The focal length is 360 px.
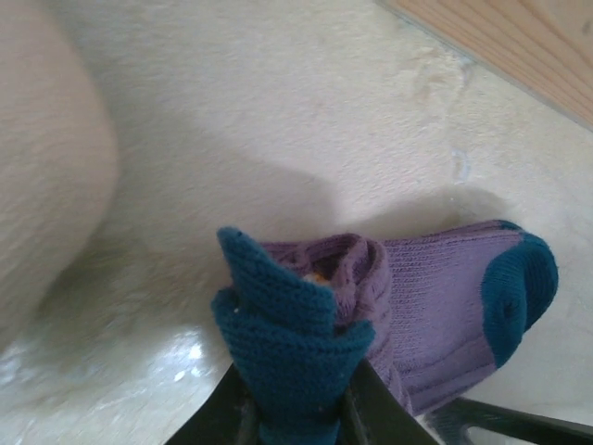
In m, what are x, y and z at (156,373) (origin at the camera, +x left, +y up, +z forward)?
(0.040, -0.044, 0.104)

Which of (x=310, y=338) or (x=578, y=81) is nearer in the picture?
(x=310, y=338)

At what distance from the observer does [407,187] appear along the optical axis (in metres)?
0.132

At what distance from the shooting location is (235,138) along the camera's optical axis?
10.2 centimetres

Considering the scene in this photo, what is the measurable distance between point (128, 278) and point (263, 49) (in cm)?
7.3

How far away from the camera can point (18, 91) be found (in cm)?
5.8

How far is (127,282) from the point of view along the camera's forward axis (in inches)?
3.77

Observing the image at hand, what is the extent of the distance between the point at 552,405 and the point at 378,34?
9.13 inches

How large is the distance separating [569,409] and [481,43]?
23.0cm

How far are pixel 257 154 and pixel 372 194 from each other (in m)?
0.045

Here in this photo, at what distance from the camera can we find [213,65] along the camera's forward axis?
9.5 cm

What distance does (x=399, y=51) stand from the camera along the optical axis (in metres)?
0.120

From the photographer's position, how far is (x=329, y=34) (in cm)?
10.8

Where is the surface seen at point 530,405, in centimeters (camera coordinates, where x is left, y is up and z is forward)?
(-13.3, -10.4, 20.0)

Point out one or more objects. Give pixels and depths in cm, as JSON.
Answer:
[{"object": "purple sock", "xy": [445, 297], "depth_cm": 13.1}]

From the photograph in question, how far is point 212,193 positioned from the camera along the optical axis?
10.2cm

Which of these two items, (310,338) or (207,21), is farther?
(207,21)

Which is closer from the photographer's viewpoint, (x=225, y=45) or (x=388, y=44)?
(x=225, y=45)
